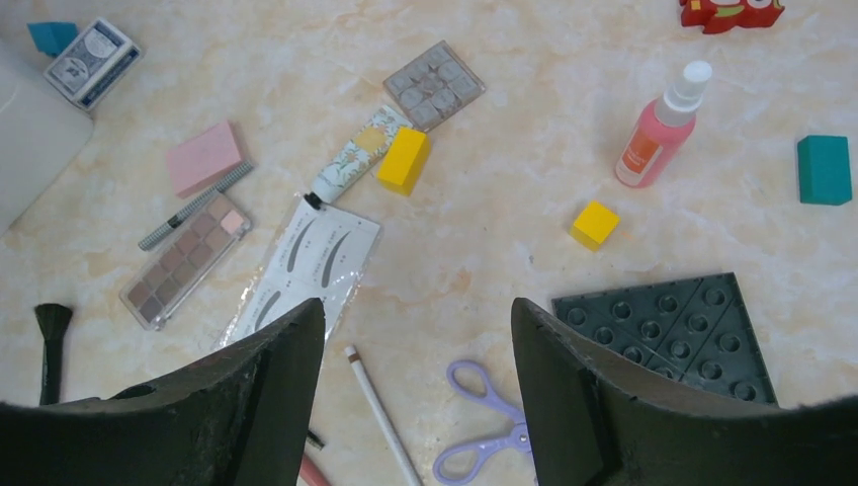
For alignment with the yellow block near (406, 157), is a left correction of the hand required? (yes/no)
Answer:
yes
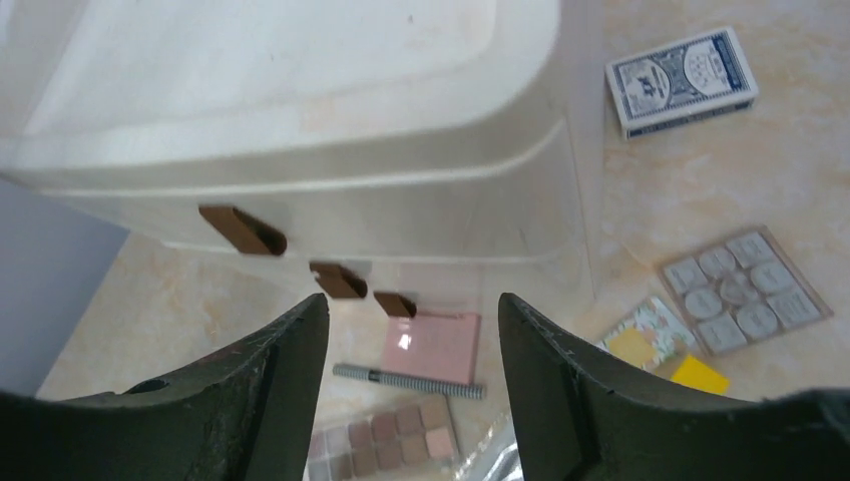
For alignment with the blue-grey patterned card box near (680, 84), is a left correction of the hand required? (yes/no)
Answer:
no
